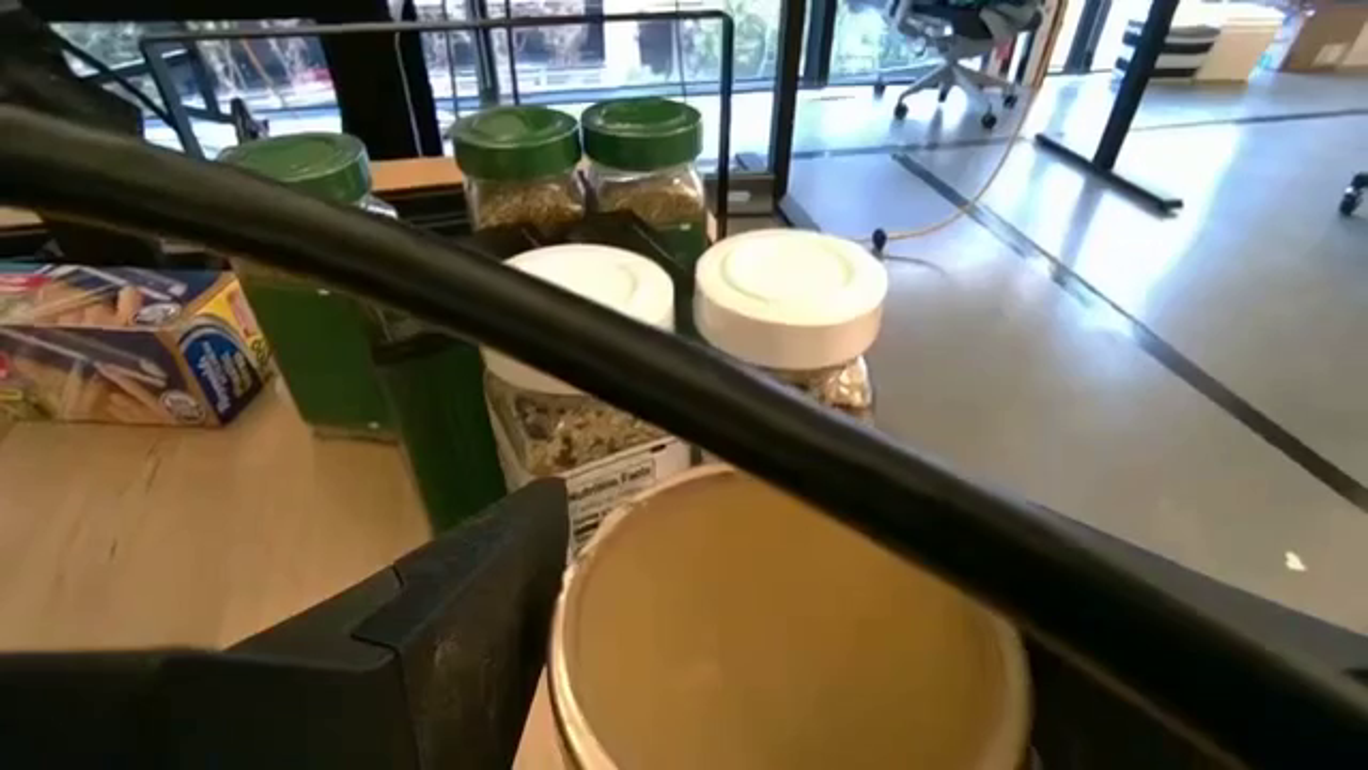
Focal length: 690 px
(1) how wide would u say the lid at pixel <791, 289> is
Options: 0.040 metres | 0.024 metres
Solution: 0.040 metres
